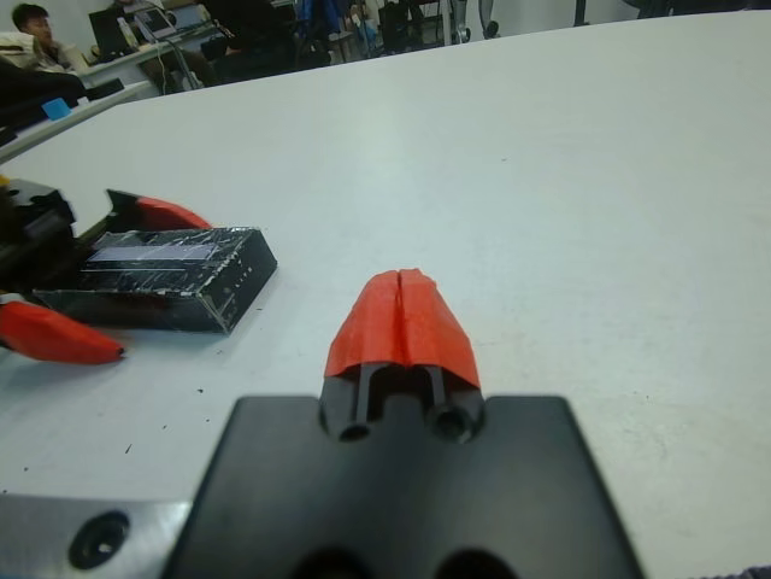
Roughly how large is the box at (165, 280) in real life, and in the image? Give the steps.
True span ≈ 11.1 cm
Edges: (56, 280), (266, 280)
Span in the image = 266 − 56 = 210 px
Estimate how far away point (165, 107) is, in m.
0.577
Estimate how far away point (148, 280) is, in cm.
17.0
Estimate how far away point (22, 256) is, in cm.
17.1
